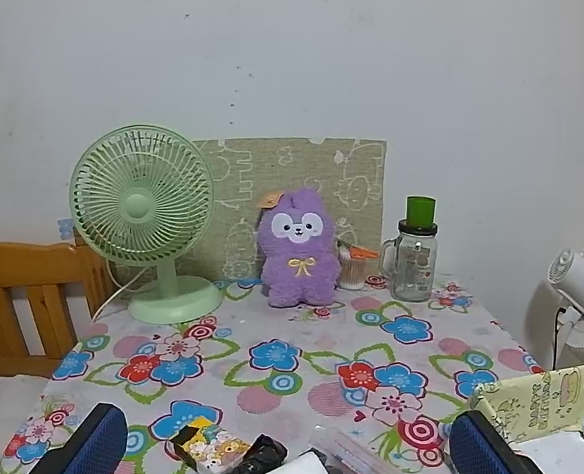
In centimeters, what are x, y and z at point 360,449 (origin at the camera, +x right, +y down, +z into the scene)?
(6.6, 19.7, 32.4)

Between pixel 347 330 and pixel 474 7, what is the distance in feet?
2.384

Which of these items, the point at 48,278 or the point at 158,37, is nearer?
the point at 158,37

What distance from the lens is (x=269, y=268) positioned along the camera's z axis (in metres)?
0.679

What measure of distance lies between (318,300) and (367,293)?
110mm

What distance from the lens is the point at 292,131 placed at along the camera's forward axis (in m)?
0.732

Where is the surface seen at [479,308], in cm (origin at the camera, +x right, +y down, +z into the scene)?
(34.9, 12.3, 65.5)

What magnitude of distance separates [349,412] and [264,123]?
53.6 cm

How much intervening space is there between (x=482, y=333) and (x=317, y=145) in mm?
455

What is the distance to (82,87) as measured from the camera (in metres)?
0.662

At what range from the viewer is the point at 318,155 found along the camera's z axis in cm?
75.0

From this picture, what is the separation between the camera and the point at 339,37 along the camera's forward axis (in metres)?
0.684

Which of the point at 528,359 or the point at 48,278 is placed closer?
the point at 528,359

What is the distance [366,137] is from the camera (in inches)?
29.39

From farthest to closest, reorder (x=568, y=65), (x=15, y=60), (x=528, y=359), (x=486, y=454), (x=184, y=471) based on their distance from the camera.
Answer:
(x=568, y=65) > (x=15, y=60) > (x=528, y=359) > (x=184, y=471) > (x=486, y=454)

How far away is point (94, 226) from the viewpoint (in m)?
0.525

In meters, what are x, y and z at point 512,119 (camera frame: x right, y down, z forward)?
(0.485, -0.278, 0.746)

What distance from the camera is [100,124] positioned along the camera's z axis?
0.687 m

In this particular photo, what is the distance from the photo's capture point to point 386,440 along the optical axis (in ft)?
1.182

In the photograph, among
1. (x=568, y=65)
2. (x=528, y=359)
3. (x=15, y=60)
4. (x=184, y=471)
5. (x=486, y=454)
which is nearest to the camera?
(x=486, y=454)

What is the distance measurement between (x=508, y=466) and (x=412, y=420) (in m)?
0.360

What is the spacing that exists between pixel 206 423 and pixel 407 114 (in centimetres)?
66.1

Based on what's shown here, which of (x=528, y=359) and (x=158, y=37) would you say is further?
(x=158, y=37)
